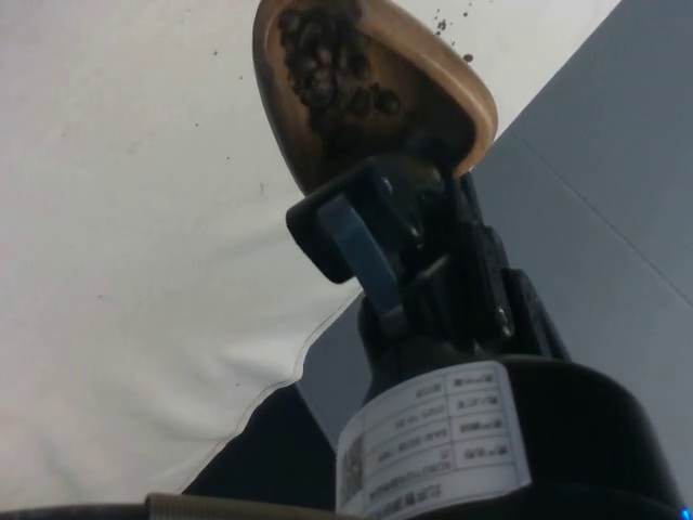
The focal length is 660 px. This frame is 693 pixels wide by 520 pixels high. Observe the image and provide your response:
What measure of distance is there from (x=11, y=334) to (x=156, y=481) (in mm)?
445

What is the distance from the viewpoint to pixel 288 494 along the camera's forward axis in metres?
1.469

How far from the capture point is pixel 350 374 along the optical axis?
152.4 centimetres

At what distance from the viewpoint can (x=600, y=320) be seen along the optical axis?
1.228 meters

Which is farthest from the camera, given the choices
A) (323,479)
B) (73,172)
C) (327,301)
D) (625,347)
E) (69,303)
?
(323,479)

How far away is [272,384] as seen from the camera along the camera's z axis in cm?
87.2

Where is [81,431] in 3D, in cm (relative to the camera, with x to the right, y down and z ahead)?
(-28.3, 17.0, 70.4)

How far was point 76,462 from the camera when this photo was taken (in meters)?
0.745

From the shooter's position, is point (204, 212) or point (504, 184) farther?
point (504, 184)

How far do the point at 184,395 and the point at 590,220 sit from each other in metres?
0.827

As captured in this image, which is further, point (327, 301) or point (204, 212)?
point (327, 301)

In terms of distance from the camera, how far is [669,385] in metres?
1.165

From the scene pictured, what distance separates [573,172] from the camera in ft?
4.099

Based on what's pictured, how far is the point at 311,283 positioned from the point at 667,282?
73.4cm

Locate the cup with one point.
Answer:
(368, 98)

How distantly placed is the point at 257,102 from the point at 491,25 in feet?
0.740

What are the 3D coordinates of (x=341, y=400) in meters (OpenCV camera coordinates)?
(-0.016, 0.300, 1.535)

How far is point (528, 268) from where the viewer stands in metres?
1.299
